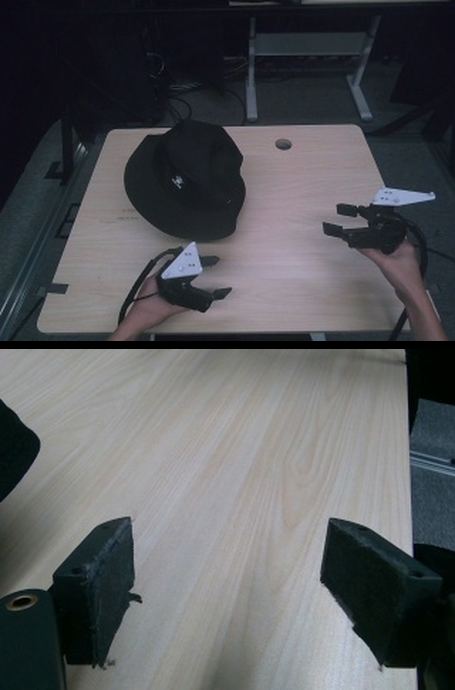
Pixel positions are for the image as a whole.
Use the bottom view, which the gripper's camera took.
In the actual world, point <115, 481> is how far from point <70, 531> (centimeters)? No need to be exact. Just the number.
5
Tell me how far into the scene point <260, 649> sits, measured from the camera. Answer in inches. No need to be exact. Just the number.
6
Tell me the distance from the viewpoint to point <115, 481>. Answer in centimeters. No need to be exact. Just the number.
20
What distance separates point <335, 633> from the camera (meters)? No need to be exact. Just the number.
0.15
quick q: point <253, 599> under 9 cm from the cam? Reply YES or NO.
NO
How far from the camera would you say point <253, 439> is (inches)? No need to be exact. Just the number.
9
